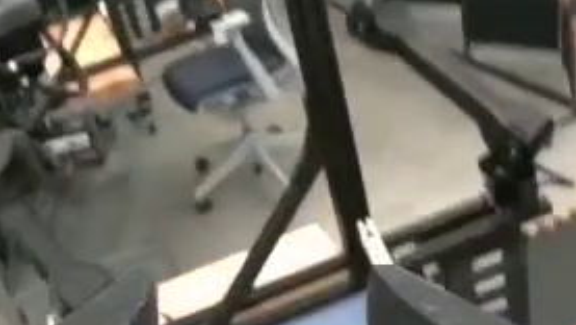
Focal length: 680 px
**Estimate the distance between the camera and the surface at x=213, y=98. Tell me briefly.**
Close to 2.80 metres.

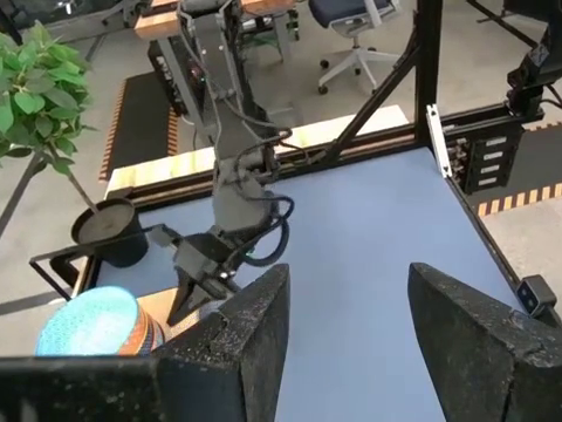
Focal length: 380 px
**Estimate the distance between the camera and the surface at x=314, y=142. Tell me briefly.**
Close to 0.94 metres.

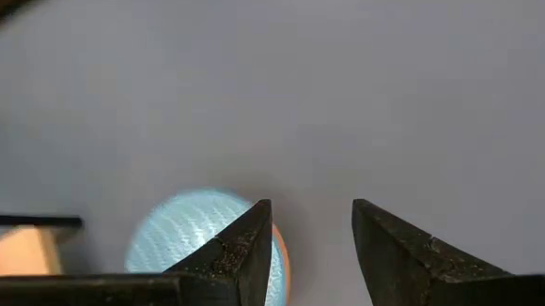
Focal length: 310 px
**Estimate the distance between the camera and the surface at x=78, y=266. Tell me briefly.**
Close to 0.30 metres.

